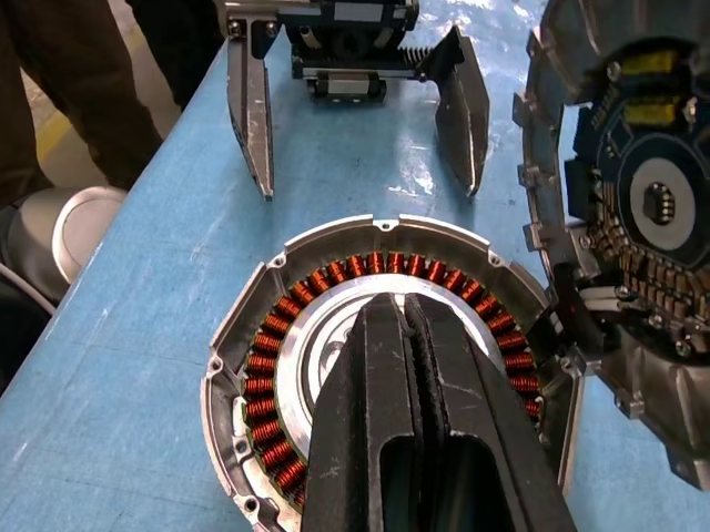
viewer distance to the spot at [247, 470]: 4.5 in
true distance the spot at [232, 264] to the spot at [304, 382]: 3.4 in
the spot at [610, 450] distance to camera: 5.8 in
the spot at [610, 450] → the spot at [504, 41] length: 9.8 in
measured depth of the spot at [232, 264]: 7.5 in
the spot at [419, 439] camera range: 2.4 in
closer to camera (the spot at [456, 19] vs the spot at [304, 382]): The spot at [304, 382]
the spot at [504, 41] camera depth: 11.1 in
